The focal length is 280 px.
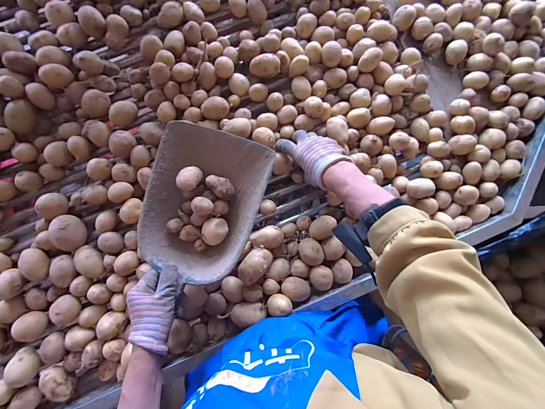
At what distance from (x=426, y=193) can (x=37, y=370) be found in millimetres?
782

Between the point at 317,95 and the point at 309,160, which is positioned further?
the point at 317,95

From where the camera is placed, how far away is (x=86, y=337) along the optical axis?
502mm

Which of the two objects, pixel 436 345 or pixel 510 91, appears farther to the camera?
pixel 510 91

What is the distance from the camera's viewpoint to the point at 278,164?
533 millimetres

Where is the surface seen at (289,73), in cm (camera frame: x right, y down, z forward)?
(3.4, -26.7, 57.3)

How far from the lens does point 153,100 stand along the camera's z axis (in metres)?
0.55

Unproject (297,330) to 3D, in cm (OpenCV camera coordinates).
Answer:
(3.8, 19.4, 43.2)

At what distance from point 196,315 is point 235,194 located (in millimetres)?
238

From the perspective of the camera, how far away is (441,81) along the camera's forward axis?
600 mm

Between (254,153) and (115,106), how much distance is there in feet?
1.00

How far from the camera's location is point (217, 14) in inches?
23.36

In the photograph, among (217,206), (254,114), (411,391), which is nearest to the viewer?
(411,391)

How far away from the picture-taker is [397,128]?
57.2cm

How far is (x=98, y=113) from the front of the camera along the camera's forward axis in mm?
544

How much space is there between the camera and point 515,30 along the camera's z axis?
0.59 meters

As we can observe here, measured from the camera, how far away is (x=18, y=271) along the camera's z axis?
49.8cm

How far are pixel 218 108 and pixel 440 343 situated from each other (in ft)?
1.64

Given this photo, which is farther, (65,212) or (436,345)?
(65,212)

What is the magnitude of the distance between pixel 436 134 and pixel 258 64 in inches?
15.05

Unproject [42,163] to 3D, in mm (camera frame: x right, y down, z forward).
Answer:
(-445, -79, 542)

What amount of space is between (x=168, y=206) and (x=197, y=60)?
0.30 metres

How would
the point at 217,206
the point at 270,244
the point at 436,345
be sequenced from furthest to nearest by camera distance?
the point at 270,244, the point at 217,206, the point at 436,345
